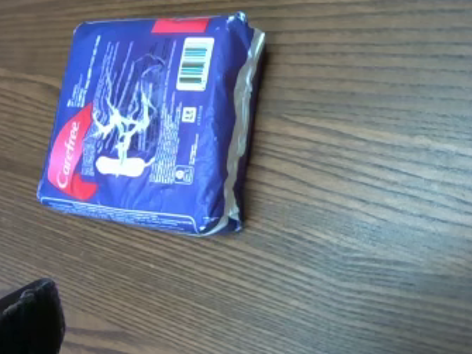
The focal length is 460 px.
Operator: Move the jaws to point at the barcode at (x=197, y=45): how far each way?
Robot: left: 4.9 centimetres / up: 0.9 centimetres
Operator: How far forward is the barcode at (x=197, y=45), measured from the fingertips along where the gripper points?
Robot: roughly 19.3 centimetres
